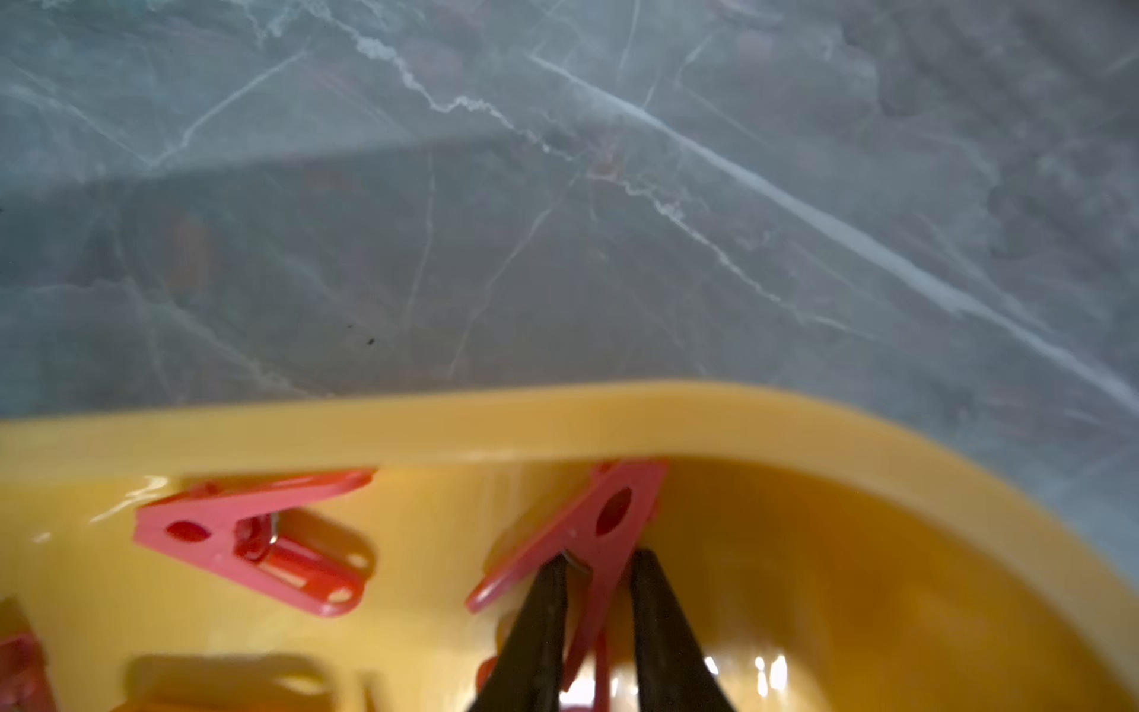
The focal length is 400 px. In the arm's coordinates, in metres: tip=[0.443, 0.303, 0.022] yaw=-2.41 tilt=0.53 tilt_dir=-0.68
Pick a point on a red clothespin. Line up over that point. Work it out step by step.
Red clothespin: pixel (211, 527)
Going straight down, the gripper lands at: (587, 574)
Offset right in the image ≈ -0.089 m
Offset up in the image ≈ 0.010 m
Image right, in the arm's axes = (cos(yaw), sin(yaw)) = (cos(-2.41), sin(-2.41)) = (-0.744, -0.668)
Image up, in the arm's axes = (-sin(yaw), cos(yaw)) = (0.668, -0.744)
Move = offset right × image right + offset up × image up = -0.089 × (-0.744, -0.668) + 0.010 × (0.668, -0.744) = (0.073, 0.052) m
Goal = tip + move = (0.443, 0.303) + (0.073, 0.052) = (0.516, 0.355) m
Length of the move = √(0.073² + 0.052²) = 0.090 m
Lined up already (within 0.02 m)? 0.090 ≥ 0.02, so no
